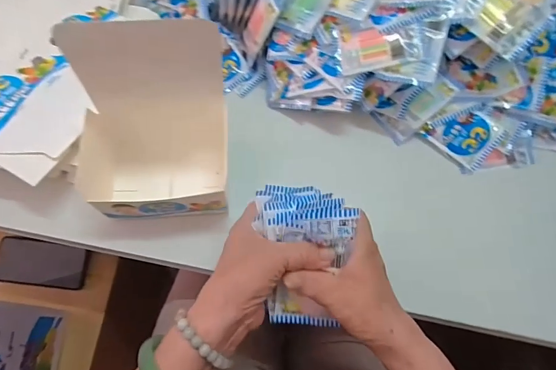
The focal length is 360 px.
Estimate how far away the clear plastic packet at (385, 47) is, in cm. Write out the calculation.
Edge pixels: (338, 53), (421, 49)
Real size ≈ 9.9 cm
Size in the image = √((421 - 338)² + (53 - 49)²) = 83 px
Distance = focal length × real size / size in the image = 360 × 9.9 / 83 = 42.9 cm
